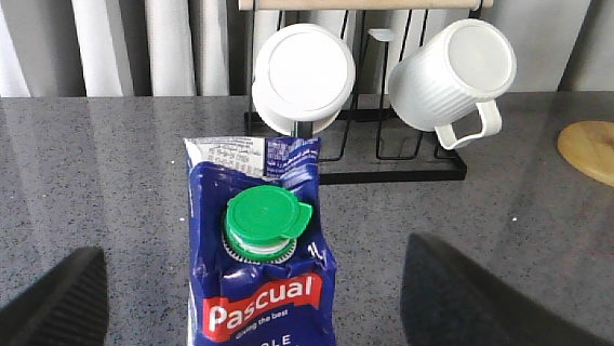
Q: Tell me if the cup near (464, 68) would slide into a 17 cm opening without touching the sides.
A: Yes.
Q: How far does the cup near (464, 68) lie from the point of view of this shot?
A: 46.5 cm.
